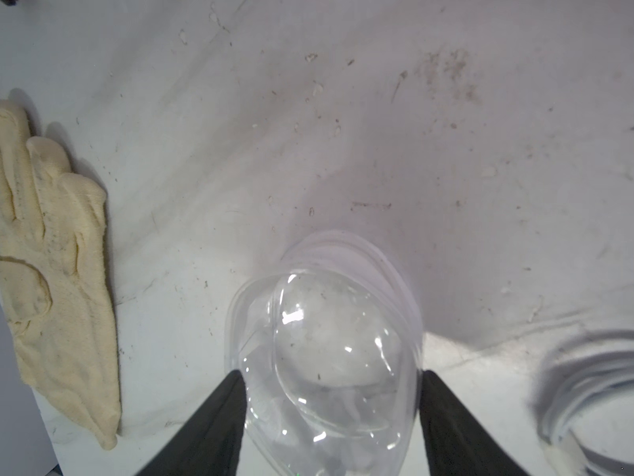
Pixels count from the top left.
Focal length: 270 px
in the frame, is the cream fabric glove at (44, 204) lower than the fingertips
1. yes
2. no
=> 2
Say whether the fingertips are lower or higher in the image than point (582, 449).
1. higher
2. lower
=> 1
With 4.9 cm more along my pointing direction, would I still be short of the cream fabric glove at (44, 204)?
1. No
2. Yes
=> 2
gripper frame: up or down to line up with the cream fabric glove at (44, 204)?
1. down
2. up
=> 2
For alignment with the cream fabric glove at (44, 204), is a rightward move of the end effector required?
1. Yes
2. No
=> 2
